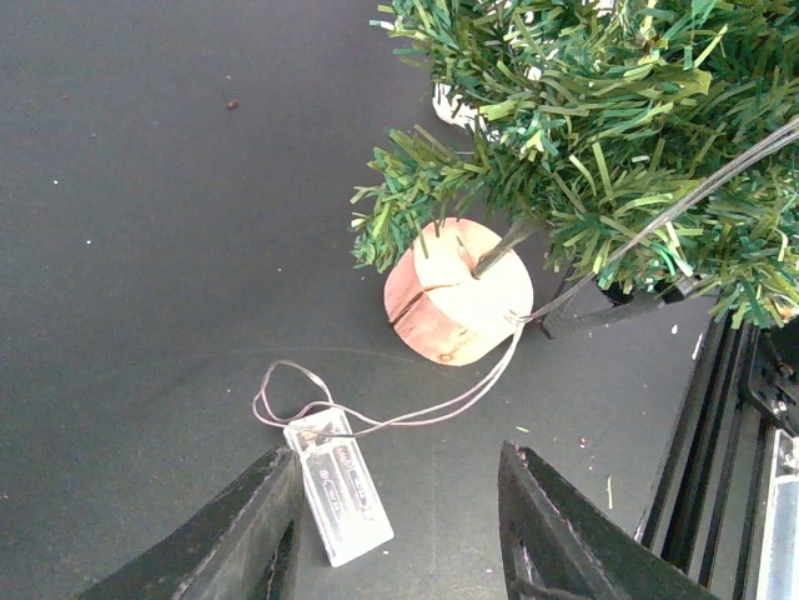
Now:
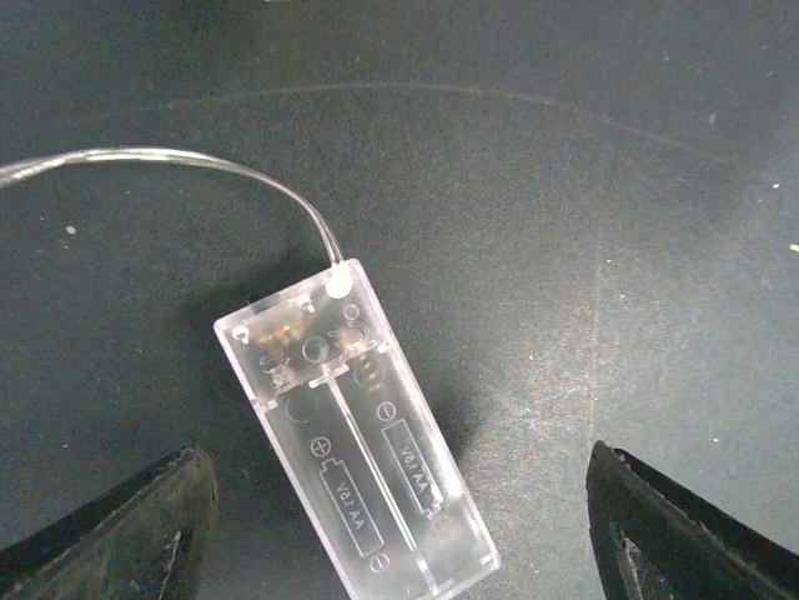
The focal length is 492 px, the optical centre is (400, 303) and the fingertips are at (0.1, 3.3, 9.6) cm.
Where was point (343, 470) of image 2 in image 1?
[332, 485]
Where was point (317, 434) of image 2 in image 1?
[323, 469]
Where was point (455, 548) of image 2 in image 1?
[375, 524]
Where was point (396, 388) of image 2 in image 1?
[354, 455]
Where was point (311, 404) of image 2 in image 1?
[322, 457]
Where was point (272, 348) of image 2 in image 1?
[308, 435]
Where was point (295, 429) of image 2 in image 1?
[315, 466]
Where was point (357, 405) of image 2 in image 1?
[339, 460]
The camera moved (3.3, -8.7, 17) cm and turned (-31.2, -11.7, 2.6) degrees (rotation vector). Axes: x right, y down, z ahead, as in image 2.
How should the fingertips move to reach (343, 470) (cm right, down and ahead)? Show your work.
In image 1: (332, 485)
Lens distortion: small
With the camera's turn undone = (332, 485) rotated by (31.2, 11.7, -2.6) degrees = (438, 208)
Parallax in y = 208 - 470 = -262 px
Pixels from centre = 208 - 303 = -95 px
Depth = (focal length * move down - pixels from centre * move ahead) / parallax = (492 * (-8.7) - (-95) * 17) / (-262) = (-4280.4 - (-1615)) / (-262) = -2665.4 / (-262) = 10.2 cm
Right of the camera = (x - centre x) * depth / focal length = (343 - 400) * 10.2 / 492 = -1.2 cm
Down from the camera = (y - centre y) * depth / focal length = (470 - 303) * 10.2 / 492 = 3.5 cm
Offset = (right, down, depth) - fingertips = (-1.2, 3.5, 10.2) - (0.1, 3.3, 9.6) = (-1.3, 0.2, 0.6) cm
Between the fingers? yes
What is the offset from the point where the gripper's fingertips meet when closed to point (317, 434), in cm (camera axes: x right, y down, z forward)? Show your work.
In image 1: (323, 469)
Lens distortion: small
With the camera's turn undone = (323, 469) rotated by (31.2, 11.7, -2.6) degrees = (429, 193)
Parallax in y = 193 - 434 = -241 px
Pixels from centre = 193 - 303 = -110 px
Depth = (focal length * move down - pixels from centre * move ahead) / parallax = (492 * (-8.7) - (-110) * 17) / (-241) = (-4280.4 - (-1870)) / (-241) = -2410.4 / (-241) = 10.0 cm
Right of the camera = (x - centre x) * depth / focal length = (317 - 400) * 10.0 / 492 = -1.7 cm
Down from the camera = (y - centre y) * depth / focal length = (434 - 303) * 10.0 / 492 = 2.7 cm
Offset = (right, down, depth) - fingertips = (-1.7, 2.7, 10.0) - (0.1, 3.3, 9.6) = (-1.8, -0.6, 0.4) cm
Between the fingers? maybe
